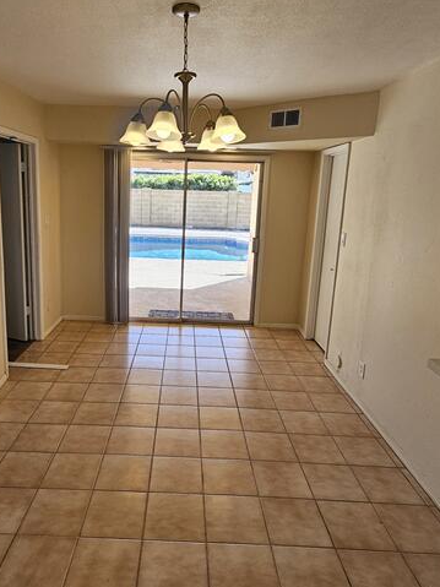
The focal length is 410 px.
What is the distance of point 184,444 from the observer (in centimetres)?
284

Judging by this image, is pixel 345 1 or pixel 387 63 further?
pixel 387 63

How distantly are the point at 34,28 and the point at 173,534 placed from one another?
107 inches

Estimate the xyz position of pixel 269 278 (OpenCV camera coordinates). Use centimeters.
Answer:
(58, -21, 523)

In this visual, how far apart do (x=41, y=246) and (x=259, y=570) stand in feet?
11.5

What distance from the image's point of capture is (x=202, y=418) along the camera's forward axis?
125 inches

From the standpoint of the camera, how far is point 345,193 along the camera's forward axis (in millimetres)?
4023

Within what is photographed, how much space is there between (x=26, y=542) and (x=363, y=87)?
12.1 feet

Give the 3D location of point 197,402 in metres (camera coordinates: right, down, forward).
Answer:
(-0.20, 0.87, 3.39)

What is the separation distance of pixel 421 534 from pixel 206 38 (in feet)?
9.38

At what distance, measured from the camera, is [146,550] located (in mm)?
2016

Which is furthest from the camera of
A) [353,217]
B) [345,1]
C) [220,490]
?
[353,217]

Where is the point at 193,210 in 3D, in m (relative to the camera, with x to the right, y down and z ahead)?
(-0.37, -1.07, 5.06)

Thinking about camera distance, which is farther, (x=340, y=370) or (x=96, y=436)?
(x=340, y=370)

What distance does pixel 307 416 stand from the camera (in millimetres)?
3371

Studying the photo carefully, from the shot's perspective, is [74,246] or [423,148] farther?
[74,246]

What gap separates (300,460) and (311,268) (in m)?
2.56

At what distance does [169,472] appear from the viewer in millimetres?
2559

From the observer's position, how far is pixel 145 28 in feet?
6.55

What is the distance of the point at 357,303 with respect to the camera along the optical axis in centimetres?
365

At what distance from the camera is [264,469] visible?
269 centimetres

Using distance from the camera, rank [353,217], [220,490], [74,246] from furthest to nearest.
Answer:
[74,246], [353,217], [220,490]

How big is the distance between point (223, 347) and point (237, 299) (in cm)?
194
